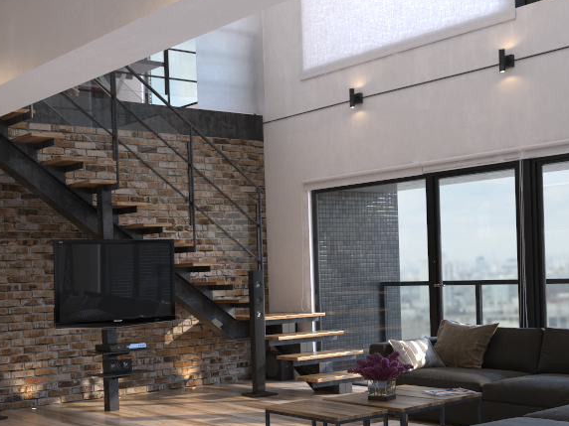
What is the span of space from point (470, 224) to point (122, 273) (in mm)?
3106

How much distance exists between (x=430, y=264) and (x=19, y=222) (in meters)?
3.82

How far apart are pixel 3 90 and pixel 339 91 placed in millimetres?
4891

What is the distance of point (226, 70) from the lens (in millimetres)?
9677

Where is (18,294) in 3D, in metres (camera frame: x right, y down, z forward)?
(-2.45, 0.74, 7.93)

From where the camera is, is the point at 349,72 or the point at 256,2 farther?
the point at 349,72

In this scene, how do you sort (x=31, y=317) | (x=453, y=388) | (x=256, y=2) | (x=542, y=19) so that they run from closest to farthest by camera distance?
1. (x=256, y=2)
2. (x=453, y=388)
3. (x=542, y=19)
4. (x=31, y=317)

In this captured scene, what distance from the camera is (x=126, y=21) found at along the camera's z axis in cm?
366

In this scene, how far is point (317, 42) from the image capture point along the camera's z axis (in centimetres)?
939

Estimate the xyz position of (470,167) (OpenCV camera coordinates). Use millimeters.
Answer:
(1627, -394, 7991)

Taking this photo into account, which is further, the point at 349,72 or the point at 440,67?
the point at 349,72

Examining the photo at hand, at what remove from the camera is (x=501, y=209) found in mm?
7769

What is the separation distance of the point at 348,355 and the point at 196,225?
6.78 ft

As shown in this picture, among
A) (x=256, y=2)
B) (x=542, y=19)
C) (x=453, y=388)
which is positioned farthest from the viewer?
(x=542, y=19)

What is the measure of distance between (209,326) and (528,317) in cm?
311

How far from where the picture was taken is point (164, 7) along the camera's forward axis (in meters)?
3.46

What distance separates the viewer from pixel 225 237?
8.36 m

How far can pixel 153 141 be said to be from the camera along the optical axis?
7.91 metres

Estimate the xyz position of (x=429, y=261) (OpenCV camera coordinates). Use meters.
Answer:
(1.34, 0.46, 8.29)

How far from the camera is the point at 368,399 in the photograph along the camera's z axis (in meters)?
5.52

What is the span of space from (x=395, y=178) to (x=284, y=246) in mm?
1691

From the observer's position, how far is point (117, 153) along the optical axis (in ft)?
24.9

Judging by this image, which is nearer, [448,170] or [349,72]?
[448,170]
